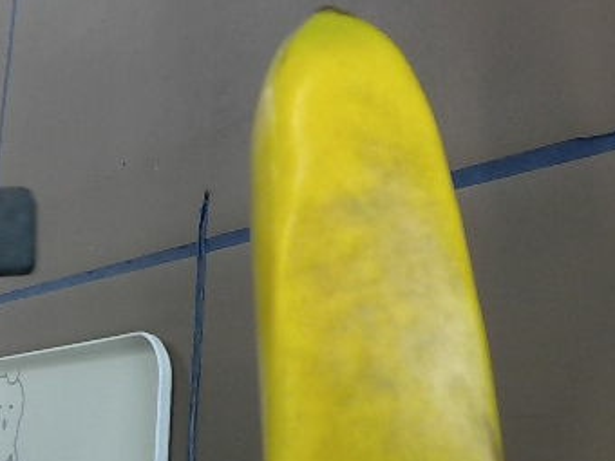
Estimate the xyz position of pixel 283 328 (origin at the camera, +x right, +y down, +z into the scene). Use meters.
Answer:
(-0.003, 0.014, 0.118)

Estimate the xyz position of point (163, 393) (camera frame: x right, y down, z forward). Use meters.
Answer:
(-0.098, 0.111, 0.567)

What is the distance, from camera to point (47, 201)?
78.6 cm

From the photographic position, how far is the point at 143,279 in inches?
24.73

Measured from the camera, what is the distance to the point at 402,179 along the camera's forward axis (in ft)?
0.412

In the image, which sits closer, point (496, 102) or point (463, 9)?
point (496, 102)

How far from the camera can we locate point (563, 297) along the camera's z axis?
0.357 m

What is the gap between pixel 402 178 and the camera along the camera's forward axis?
126mm

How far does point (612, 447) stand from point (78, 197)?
0.531 metres

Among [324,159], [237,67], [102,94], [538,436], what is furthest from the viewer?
[102,94]

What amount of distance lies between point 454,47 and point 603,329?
16.6 centimetres

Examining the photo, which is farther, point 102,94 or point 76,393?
point 102,94

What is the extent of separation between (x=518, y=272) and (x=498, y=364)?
0.043m

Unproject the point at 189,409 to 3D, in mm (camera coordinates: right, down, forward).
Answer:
(-79, 119, 554)

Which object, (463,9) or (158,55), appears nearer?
(463,9)

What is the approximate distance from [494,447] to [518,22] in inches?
12.73

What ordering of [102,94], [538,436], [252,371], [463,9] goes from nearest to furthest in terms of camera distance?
[538,436] → [463,9] → [252,371] → [102,94]

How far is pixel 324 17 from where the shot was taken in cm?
14.6

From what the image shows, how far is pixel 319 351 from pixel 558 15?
31.3cm

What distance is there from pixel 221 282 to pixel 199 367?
5.9 cm

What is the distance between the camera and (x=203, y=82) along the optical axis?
61.0 cm

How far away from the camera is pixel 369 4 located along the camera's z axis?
1.590ft

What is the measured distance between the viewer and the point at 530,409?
14.16 inches
